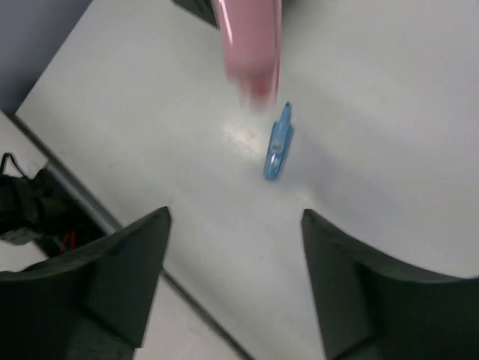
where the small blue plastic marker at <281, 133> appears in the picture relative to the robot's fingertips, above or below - Above.
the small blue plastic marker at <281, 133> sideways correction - Right 2.1 in.
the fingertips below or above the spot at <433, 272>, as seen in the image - Above.
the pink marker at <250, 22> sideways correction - Right 0.3 in.
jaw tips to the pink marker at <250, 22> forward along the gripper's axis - 0.9 in.
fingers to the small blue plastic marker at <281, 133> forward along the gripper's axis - 9.0 in.
